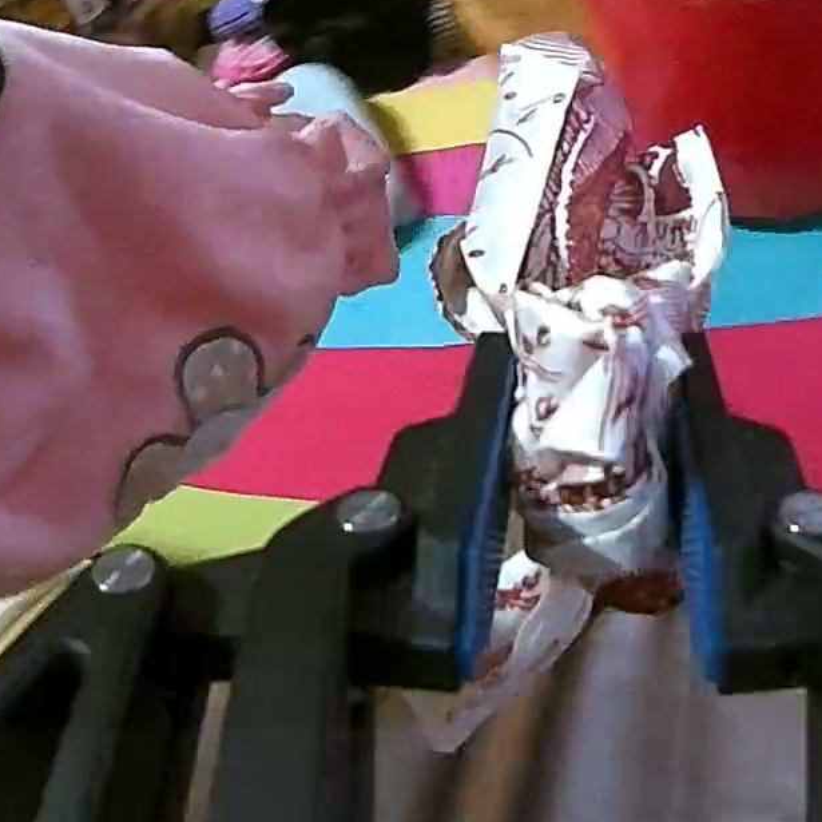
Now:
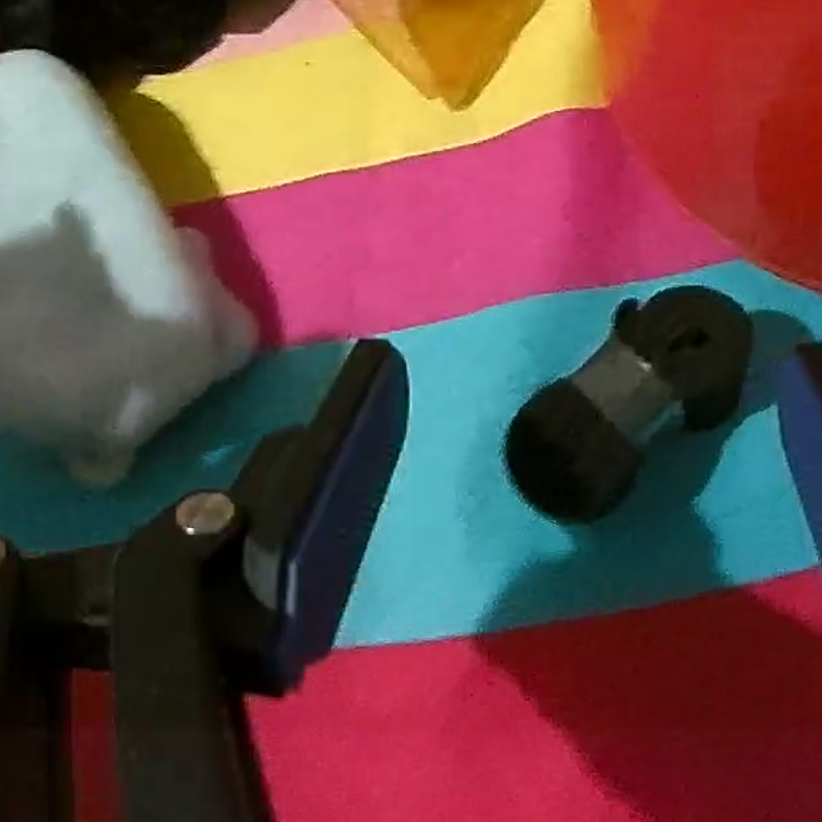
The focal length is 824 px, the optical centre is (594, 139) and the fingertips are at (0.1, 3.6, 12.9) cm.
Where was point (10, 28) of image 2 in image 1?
[302, 53]
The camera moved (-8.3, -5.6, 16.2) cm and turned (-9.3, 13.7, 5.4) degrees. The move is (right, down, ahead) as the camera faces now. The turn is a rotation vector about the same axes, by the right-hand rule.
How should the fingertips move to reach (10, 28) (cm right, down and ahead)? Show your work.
Match in image 1: (302, 53)
Lens distortion: too large to triangulate
Depth ≈ 18.8 cm
Right of the camera ≈ -16.5 cm
Down from the camera ≈ -3.1 cm
From the fingertips = (right, down, depth) - fingertips = (-16.5, -3.1, 18.8) - (0.1, 3.6, 12.9) = (-16.6, -6.7, 5.9) cm
Is that point where the fingertips would close? no
